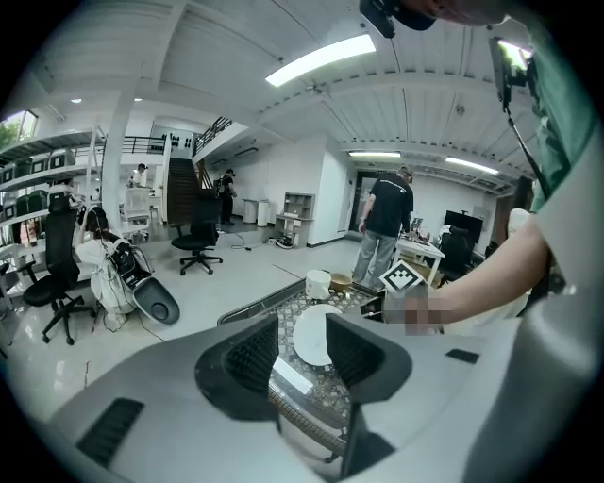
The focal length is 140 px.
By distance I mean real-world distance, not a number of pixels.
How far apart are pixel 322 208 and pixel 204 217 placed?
2.640m

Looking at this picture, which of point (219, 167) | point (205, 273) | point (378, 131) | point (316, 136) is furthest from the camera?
point (219, 167)

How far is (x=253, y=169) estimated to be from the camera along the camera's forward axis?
450.0cm

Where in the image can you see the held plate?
[311, 335]

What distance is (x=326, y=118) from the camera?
2291 millimetres

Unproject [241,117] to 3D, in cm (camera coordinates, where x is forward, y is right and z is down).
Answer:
(215.0, -114.5, -251.0)

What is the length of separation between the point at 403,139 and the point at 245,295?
164.89 inches

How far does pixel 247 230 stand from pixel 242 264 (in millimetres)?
1387

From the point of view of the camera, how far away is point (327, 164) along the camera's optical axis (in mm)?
3211

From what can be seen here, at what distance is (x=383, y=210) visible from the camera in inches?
54.77

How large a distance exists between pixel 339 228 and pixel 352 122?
3.118m

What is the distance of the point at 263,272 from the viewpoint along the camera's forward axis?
207.5 cm

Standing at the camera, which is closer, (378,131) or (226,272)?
(226,272)

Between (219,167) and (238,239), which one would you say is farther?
(219,167)

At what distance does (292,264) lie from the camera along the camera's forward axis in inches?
97.76

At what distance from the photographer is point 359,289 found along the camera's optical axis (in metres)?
0.665

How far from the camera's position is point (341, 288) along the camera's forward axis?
2.011 feet

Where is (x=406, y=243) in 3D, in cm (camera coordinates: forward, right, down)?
(159.3, 139.1, 0.1)
